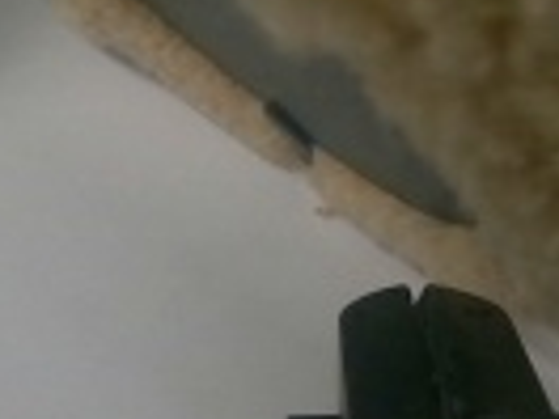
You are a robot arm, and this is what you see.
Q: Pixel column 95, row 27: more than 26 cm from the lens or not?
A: no
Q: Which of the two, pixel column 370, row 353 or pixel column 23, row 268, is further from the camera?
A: pixel column 23, row 268
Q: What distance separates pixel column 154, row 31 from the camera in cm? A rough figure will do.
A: 16
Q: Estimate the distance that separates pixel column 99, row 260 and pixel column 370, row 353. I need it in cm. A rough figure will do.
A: 7
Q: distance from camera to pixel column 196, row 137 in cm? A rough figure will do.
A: 16
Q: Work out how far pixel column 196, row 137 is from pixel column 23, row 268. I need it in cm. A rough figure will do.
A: 4
